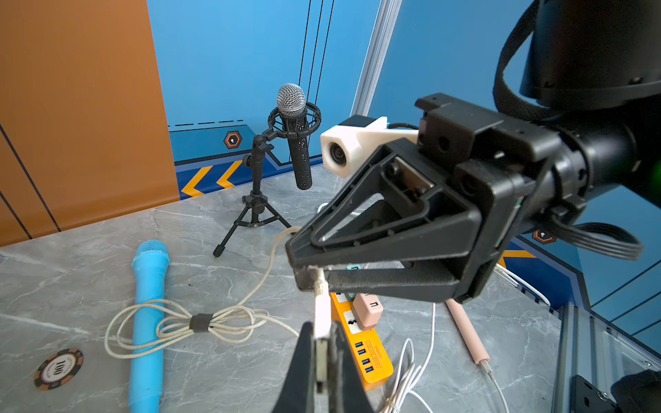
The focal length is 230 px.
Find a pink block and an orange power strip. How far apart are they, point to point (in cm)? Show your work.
Pink block: pixel (368, 308), depth ≈ 33.9 cm
Orange power strip: pixel (370, 357), depth ≈ 33.4 cm
Gap in the image plane ≈ 6.4 cm
Depth gap = 33.9 - 33.4 = 0.5 cm
Total distance = √(gap in the image plane² + depth gap²) = √(6.4² + 0.5²) = 6.4 cm
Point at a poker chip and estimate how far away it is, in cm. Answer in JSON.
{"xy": [60, 367], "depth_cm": 27.2}
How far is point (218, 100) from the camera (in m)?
0.50
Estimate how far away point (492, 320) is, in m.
0.47
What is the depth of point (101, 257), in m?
0.39
